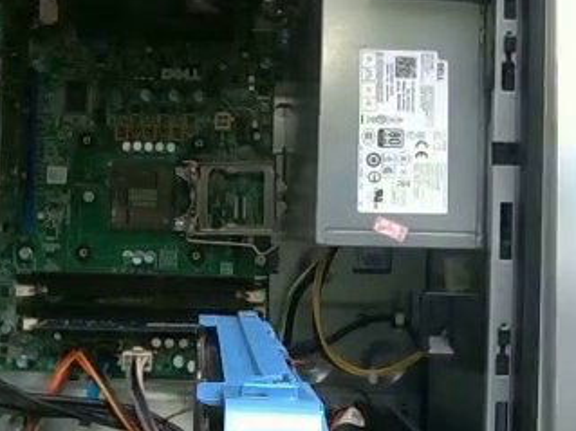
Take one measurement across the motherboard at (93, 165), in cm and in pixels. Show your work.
Real size ≈ 20.4 cm
Edges: (84, 344), (101, 36)
Size in the image = √((101 − 84)² + (344 − 36)²) = 308 px
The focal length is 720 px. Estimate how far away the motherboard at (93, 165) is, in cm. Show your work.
Distance from the camera = focal length × real size / size in the image = 720 × 20.4 / 308 = 47.7 cm
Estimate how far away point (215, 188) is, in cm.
47.5
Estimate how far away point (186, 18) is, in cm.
39.1
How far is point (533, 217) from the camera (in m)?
0.32
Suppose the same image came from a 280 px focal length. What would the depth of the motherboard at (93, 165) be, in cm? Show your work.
Distance from the camera = focal length × real size / size in the image = 280 × 20.4 / 308 = 18.5 cm
